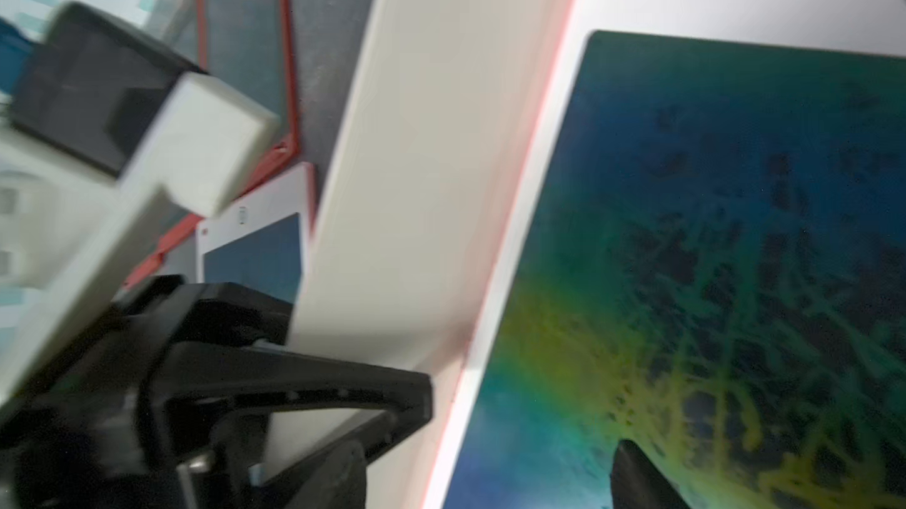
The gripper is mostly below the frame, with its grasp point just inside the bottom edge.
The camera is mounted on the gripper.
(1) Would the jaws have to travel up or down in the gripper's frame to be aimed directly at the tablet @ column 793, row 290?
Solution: Go up.
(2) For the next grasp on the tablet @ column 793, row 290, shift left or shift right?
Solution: Hmm, right.
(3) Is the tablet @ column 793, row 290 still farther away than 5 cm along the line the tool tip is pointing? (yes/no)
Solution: No.
